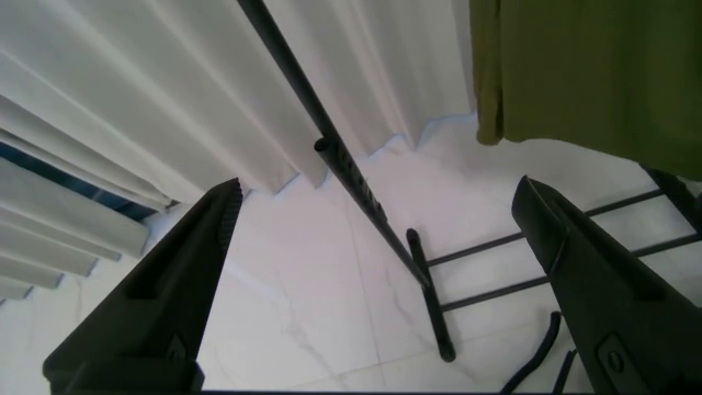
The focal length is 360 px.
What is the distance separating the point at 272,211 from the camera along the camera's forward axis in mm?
1442

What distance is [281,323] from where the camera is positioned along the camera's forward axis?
1195 millimetres

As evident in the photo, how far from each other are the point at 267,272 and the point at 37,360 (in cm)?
112.9

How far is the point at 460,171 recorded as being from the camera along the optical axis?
4.018ft

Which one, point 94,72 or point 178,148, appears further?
point 178,148

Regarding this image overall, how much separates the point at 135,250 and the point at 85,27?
3.372 ft

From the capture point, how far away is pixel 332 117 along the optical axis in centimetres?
123.5

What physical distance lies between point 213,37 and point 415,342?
1002 millimetres

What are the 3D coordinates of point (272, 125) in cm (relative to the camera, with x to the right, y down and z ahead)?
(-25.2, -24.7, 119.3)

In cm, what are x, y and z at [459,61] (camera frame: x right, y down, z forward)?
(34.9, -43.2, 111.6)

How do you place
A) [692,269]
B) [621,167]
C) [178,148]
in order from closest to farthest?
[692,269], [621,167], [178,148]

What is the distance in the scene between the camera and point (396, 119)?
1.278 m

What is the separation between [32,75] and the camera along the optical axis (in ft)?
2.938

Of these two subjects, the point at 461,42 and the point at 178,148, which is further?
the point at 178,148

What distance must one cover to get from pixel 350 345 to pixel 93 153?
1.093 m

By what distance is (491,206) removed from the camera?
3.695 ft

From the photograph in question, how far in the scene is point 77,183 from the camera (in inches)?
54.66

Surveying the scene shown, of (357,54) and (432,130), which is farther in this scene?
(432,130)

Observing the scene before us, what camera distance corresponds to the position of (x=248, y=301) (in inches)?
50.47

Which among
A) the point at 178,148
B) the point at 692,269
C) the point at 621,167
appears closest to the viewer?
the point at 692,269

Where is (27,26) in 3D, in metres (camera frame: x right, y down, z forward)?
(-0.747, -0.404, 0.826)

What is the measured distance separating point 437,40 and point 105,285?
5.524 ft

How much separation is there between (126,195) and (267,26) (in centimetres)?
142.6
